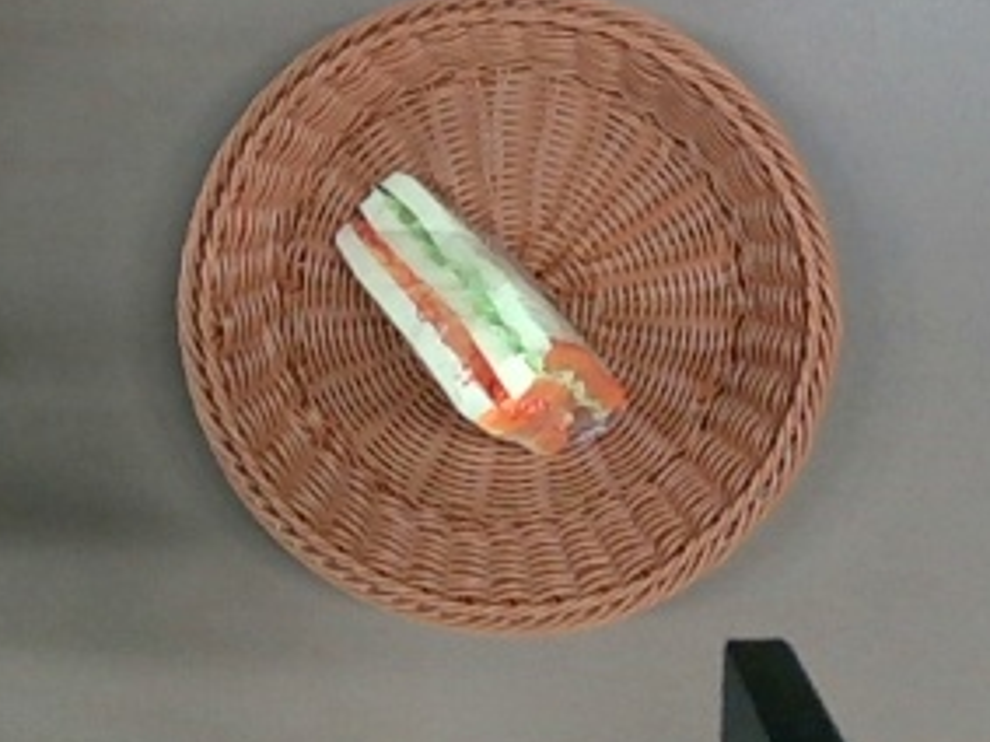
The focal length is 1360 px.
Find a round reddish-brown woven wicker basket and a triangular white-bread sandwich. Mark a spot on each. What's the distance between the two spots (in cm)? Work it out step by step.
Round reddish-brown woven wicker basket: at (561, 120), depth ≈ 63.4 cm
Triangular white-bread sandwich: at (508, 358), depth ≈ 53.4 cm
Offset in the image plane ≈ 10.2 cm
Depth offset = 63.4 − 53.4 = 10.0 cm
Straight-line distance = √(offset in the image plane² + depth offset²) = √(10.2² + 10.0²) = 14.3 cm
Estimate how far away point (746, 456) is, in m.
0.622
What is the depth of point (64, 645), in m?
0.687
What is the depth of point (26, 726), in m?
0.693
